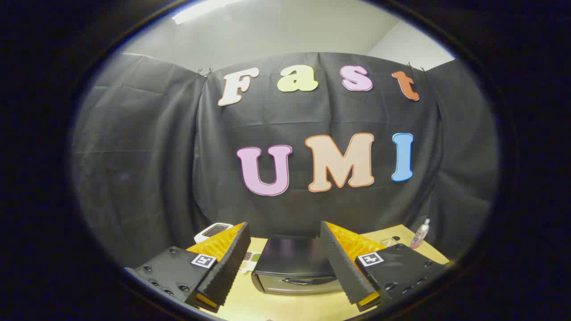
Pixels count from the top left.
[request] How far does the camera sit from the spot at (367, 170)?
[reply] 664 mm
[request] how far away is the spot at (334, 204) from the camera in this shot
[reply] 702 mm
[request] Can you tell how far the toaster oven at (294, 265) is from the camera?
[reply] 321 mm
[request] What is the true 3D distance from the spot at (367, 170) to the toaster oven at (294, 265)?
[reply] 596 mm
